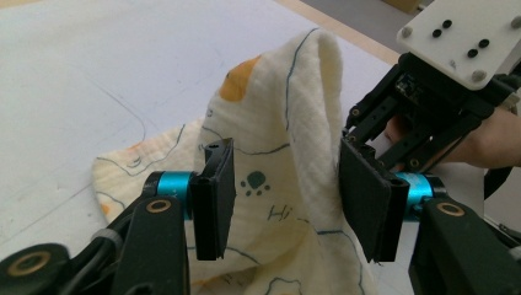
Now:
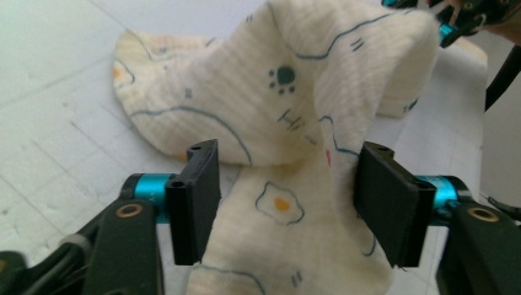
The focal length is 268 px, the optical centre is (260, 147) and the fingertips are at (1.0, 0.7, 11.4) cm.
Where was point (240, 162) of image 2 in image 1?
[249, 267]
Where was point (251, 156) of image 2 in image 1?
[256, 260]
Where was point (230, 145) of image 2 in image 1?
[235, 260]
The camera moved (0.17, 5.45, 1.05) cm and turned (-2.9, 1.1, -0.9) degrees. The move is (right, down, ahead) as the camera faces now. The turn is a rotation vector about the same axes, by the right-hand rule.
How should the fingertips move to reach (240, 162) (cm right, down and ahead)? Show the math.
Same point in image 1: (249, 267)
Lens distortion: small
Corrected for the turn = (249, 267) rotated by (2.9, -1.1, 0.9) degrees = (242, 251)
Parallax in y = 251 - 162 = 89 px
Pixels from centre = 251 - 147 = 104 px
Depth = (focal length * move down - pixels from centre * move ahead) / parallax = (268 * 5.45 - 104 * 1.05) / 89 = (1460.6 - 109.2) / 89 = 1351.4 / 89 = 15.2 cm
Right of the camera = (x - centre x) * depth / focal length = (240 - 260) * 15.2 / 268 = -1.1 cm
Down from the camera = (y - centre y) * depth / focal length = (162 - 147) * 15.2 / 268 = 0.9 cm
From the fingertips = (right, down, depth) - fingertips = (-1.1, 0.9, 15.2) - (1.0, 0.7, 11.4) = (-2.1, 0.2, 3.8) cm
Between the fingers? no
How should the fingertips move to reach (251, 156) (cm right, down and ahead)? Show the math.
Same point in image 1: (256, 260)
Lens distortion: small
Corrected for the turn = (256, 260) rotated by (2.9, -1.1, 0.9) degrees = (249, 244)
Parallax in y = 244 - 156 = 88 px
Pixels from centre = 244 - 147 = 97 px
Depth = (focal length * move down - pixels from centre * move ahead) / parallax = (268 * 5.45 - 97 * 1.05) / 88 = (1460.6 - 101.85) / 88 = 1358.75 / 88 = 15.4 cm
Right of the camera = (x - centre x) * depth / focal length = (251 - 260) * 15.4 / 268 = -0.5 cm
Down from the camera = (y - centre y) * depth / focal length = (156 - 147) * 15.4 / 268 = 0.5 cm
From the fingertips = (right, down, depth) - fingertips = (-0.5, 0.5, 15.4) - (1.0, 0.7, 11.4) = (-1.5, -0.2, 4.0) cm
Between the fingers? no
